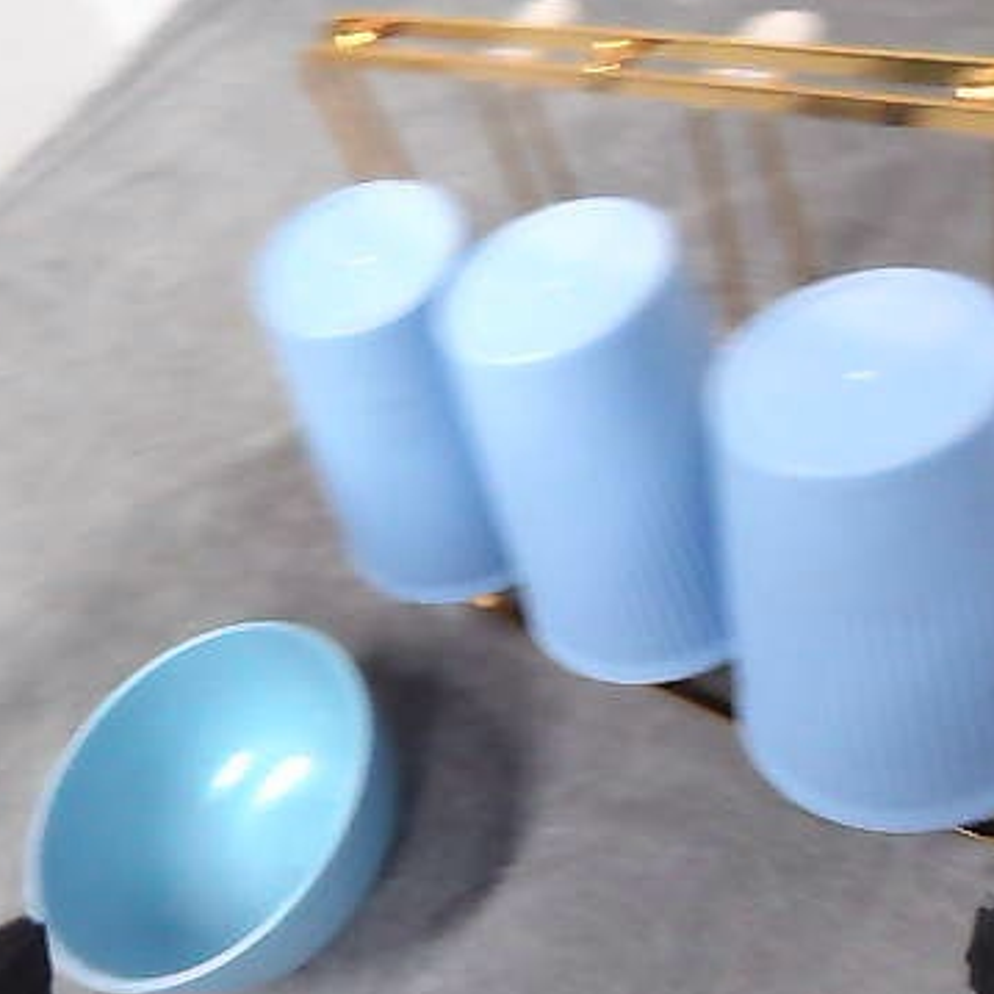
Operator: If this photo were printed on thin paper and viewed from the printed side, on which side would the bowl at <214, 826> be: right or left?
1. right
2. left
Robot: 2
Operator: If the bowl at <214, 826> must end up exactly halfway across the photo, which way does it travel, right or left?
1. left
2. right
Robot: 2
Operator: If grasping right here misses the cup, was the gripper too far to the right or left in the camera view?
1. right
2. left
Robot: 2
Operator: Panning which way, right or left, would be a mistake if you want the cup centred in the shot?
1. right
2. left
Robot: 2
